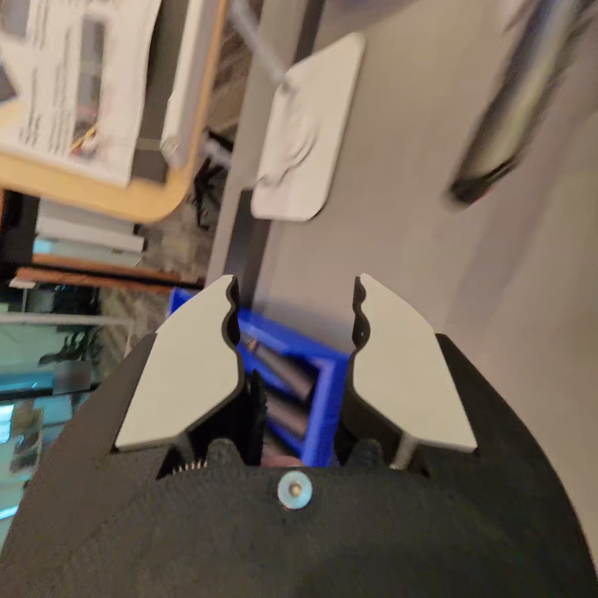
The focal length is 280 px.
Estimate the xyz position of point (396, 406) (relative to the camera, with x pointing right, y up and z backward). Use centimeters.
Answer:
(2.4, -2.6, -6.8)

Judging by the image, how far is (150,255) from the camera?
136.72 inches

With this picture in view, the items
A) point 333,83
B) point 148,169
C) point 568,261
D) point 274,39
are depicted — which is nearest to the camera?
point 568,261

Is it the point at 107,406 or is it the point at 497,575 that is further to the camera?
the point at 107,406

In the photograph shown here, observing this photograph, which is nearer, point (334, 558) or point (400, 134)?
point (334, 558)

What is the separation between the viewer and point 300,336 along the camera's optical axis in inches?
13.61

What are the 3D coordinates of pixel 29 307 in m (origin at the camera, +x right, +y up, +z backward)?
(-4.289, -0.139, -4.367)

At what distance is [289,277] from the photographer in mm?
389

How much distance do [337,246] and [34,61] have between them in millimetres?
347

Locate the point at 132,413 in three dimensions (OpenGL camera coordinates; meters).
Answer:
(-0.039, -0.027, -0.065)

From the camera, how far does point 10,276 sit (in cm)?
127.2

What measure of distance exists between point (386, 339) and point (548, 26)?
163 mm

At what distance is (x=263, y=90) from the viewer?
0.484m

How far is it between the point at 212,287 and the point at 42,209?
433.9cm

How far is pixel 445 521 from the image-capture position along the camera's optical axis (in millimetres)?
45

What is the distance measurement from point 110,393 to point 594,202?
0.277m

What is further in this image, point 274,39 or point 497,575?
point 274,39

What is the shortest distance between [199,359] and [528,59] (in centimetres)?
18.8

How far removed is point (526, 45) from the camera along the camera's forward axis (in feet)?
0.424

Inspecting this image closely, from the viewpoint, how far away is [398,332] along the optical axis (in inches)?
3.54

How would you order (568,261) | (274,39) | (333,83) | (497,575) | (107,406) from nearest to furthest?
(497,575)
(107,406)
(568,261)
(333,83)
(274,39)

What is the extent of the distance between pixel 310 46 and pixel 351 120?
172 millimetres

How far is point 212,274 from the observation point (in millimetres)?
560
